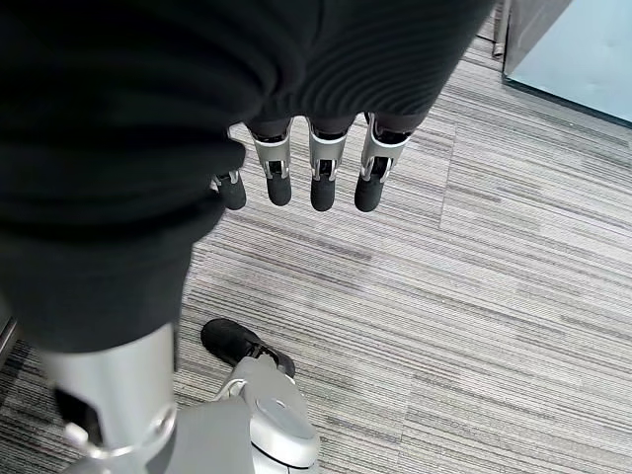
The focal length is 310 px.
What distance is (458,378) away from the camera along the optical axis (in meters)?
0.561

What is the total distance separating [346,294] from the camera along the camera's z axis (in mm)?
594

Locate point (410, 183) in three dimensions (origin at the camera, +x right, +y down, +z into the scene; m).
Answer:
(0.241, -0.153, 0.679)

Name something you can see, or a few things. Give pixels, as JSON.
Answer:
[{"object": "striped floor", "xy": [513, 258]}]

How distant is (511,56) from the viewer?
0.787 meters

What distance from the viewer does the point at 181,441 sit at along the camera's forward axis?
22.8 centimetres

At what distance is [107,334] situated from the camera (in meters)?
0.064

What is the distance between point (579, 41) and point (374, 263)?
25.47 inches

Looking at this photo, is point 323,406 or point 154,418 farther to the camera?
point 323,406

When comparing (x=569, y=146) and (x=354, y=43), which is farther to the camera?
(x=569, y=146)

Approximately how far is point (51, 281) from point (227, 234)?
574 millimetres

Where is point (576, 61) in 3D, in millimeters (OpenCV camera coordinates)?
(617, -429, 684)

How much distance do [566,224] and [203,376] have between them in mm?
804

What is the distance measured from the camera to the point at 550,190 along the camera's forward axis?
2.296ft

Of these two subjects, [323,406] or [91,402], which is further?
[323,406]

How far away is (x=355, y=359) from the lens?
560 mm

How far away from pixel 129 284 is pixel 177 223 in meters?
0.015

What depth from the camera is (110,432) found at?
0.081 metres
